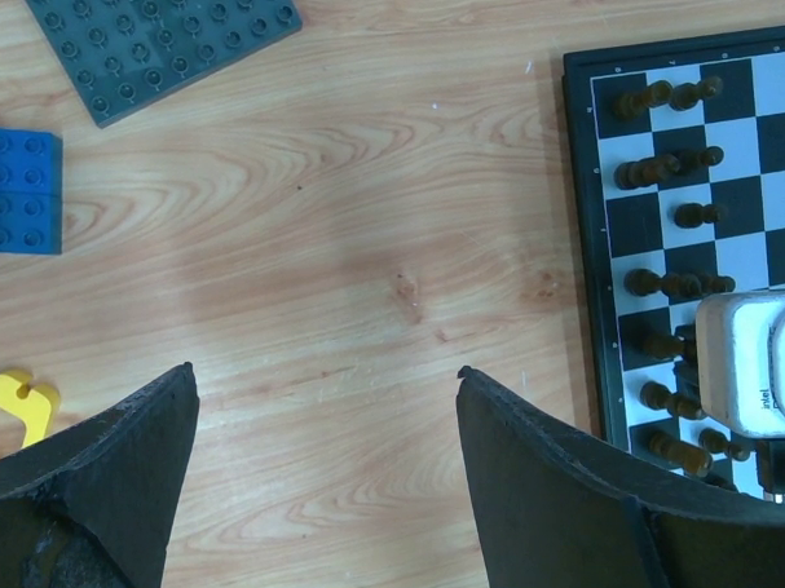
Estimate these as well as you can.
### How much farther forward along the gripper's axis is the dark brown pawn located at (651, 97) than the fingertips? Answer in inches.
8.0 in in the pointing direction.

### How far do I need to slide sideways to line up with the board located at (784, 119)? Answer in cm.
About 28.2 cm right, I think.

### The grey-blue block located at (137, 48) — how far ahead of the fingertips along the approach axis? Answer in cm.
About 21.9 cm.

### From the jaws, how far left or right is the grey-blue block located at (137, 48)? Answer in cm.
10.4 cm left, approximately.

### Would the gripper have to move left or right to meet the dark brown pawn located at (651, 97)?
Confirmed: right.

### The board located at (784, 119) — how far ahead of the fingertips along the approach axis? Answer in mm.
I'd say 230 mm.

